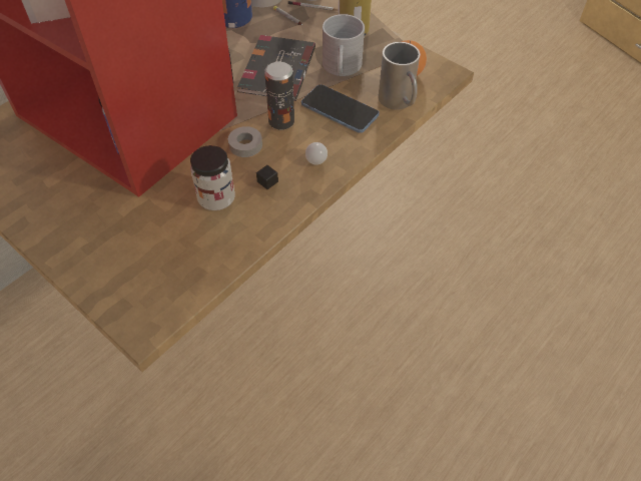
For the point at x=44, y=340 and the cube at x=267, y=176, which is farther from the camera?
The point at x=44, y=340
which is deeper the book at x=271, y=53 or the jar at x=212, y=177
The book
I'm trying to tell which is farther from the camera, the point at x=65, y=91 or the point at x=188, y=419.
The point at x=188, y=419
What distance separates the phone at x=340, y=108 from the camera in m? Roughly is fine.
1.3 m
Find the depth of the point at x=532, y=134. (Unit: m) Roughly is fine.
2.4 m
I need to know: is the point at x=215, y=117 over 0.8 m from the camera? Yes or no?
Yes
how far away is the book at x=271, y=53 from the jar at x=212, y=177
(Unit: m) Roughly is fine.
0.5 m
